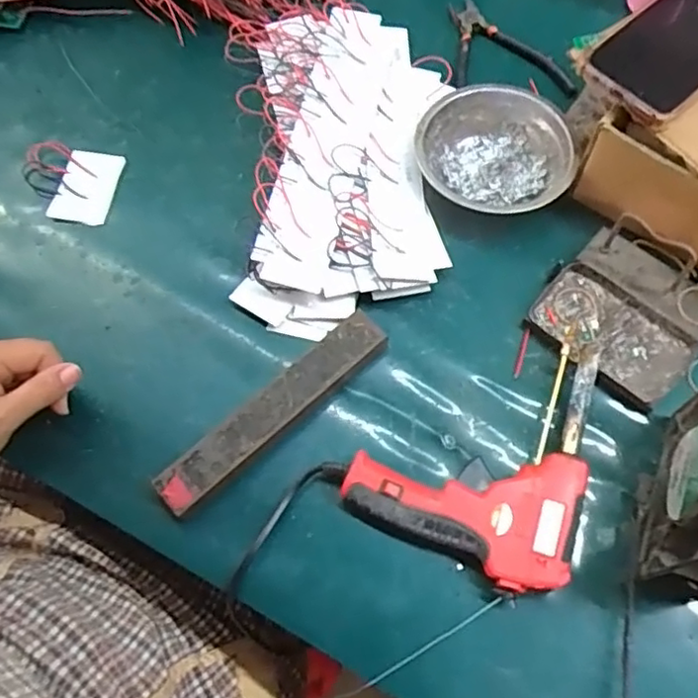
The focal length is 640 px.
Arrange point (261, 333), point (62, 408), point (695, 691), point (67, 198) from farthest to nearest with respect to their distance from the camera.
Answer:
point (67, 198)
point (261, 333)
point (62, 408)
point (695, 691)

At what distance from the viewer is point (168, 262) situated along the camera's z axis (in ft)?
1.708

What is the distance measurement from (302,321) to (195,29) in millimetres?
326

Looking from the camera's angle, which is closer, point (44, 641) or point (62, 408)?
point (44, 641)

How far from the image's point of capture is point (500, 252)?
20.42 inches

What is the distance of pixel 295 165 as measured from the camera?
20.47 inches

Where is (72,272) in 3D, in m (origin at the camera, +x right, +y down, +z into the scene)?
(-0.227, -0.063, 0.523)

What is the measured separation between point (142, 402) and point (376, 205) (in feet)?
0.777

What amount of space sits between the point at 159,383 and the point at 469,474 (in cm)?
23.6

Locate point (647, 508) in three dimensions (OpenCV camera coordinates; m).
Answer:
(0.191, 0.102, 0.407)

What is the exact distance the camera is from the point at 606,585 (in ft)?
1.371

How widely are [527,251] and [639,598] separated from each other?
266 mm

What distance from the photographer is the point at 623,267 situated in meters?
0.481

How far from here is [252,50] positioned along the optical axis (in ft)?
1.900

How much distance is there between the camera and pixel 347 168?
1.706ft

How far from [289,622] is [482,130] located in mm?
425

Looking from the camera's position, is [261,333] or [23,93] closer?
[261,333]

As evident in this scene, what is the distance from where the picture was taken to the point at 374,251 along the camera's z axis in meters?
0.490

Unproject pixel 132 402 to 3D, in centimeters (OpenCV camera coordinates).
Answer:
(-16.1, 4.0, 47.3)

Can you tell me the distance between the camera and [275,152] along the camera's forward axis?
530 mm

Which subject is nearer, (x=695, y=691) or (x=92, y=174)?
(x=695, y=691)

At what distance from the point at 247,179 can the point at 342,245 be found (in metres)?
0.117

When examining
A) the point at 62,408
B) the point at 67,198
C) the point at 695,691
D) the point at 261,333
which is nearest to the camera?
the point at 695,691
